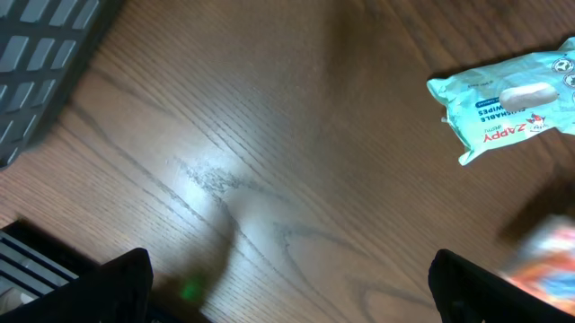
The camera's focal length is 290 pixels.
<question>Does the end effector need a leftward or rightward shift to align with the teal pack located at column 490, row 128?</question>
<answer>Right</answer>
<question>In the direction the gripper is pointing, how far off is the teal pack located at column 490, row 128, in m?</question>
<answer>0.159 metres</answer>
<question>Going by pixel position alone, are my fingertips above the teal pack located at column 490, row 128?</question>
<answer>No</answer>
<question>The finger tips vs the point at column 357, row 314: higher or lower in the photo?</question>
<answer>Higher</answer>
